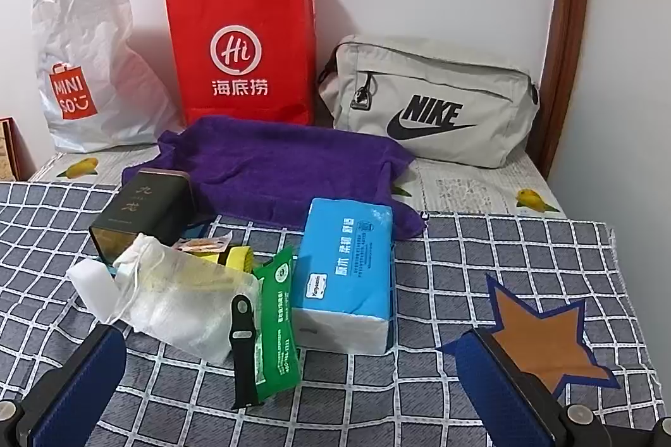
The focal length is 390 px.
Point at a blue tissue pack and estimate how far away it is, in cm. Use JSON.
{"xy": [341, 295], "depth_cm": 31.5}
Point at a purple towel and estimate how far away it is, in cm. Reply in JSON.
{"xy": [253, 170], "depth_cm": 57.2}
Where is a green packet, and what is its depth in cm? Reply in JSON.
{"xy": [277, 372], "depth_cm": 27.6}
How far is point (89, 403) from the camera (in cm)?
8.1
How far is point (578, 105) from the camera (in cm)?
58.7
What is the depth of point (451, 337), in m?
0.333
